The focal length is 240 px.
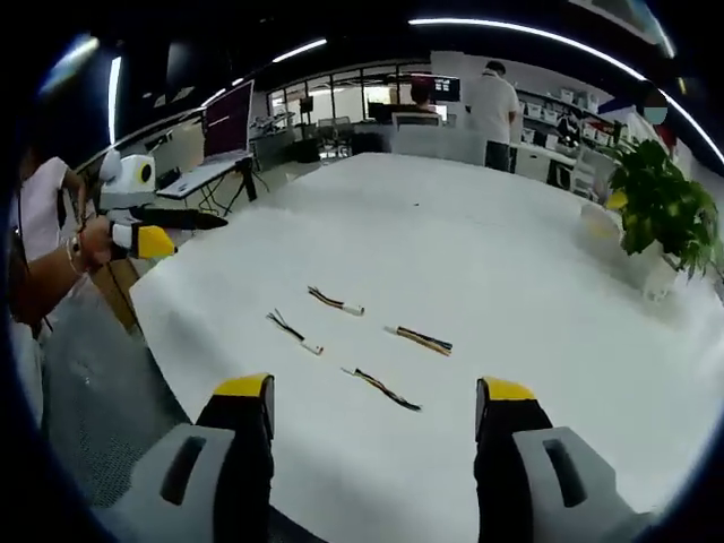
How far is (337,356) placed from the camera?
0.820 ft

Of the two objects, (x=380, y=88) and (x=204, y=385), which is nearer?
(x=204, y=385)

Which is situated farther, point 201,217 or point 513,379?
point 201,217

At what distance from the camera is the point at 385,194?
617mm

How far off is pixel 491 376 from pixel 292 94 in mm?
6708

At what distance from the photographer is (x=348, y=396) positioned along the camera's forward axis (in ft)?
0.70

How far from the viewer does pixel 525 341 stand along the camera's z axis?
0.791ft

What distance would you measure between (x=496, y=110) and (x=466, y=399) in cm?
261.0

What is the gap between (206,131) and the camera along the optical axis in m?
0.64

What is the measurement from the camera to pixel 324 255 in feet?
1.32

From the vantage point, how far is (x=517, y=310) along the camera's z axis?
11.01 inches

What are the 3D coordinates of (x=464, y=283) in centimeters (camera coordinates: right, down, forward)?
(13.7, 1.1, 32.9)

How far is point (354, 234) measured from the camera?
1.477 feet

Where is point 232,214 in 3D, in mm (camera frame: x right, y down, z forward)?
(-408, -184, 614)

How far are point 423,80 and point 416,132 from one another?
2384 mm

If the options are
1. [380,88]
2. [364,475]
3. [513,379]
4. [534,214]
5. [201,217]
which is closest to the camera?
[364,475]

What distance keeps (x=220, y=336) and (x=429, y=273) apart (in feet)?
1.03
